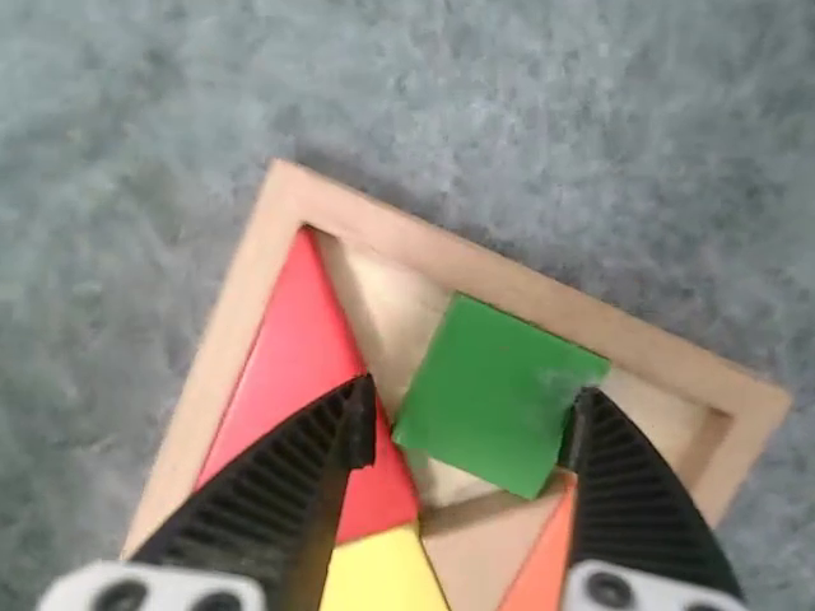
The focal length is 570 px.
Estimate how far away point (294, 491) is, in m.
0.09
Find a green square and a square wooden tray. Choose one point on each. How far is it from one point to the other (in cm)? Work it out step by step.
Green square: pixel (494, 390), depth ≈ 12.5 cm
Square wooden tray: pixel (395, 237), depth ≈ 12.2 cm
Gap in the image plane ≈ 3.9 cm
Depth gap = 12.5 − 12.2 = 0.3 cm
Total distance = √(gap in the image plane² + depth gap²) = √(3.9² + 0.3²) = 3.9 cm
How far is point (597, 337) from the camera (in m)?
0.12
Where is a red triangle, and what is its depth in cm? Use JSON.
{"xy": [299, 363], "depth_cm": 12.7}
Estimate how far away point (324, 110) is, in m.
0.12
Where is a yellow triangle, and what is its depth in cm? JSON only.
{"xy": [382, 575], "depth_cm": 13.6}
